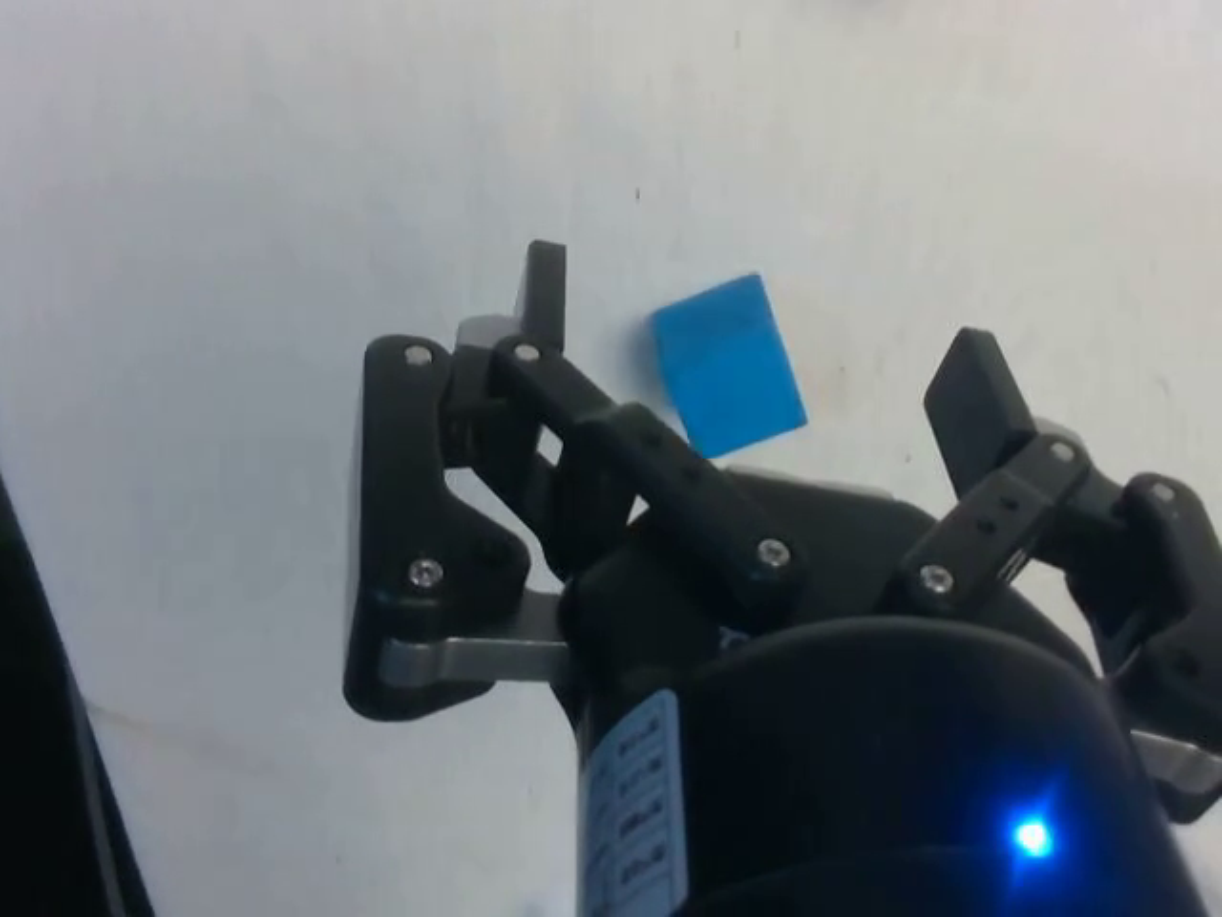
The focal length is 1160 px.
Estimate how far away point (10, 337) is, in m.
0.51
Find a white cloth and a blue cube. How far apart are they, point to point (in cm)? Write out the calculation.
White cloth: pixel (289, 172), depth ~ 46.7 cm
Blue cube: pixel (726, 365), depth ~ 46.2 cm
Offset in the image plane ~ 19.1 cm
Depth offset = 46.7 - 46.2 = 0.5 cm
Total distance = sqrt(offset in the image plane**2 + depth offset**2) = sqrt(19.1**2 + 0.5**2) = 19.1 cm
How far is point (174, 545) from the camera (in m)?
0.57
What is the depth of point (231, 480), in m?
0.55
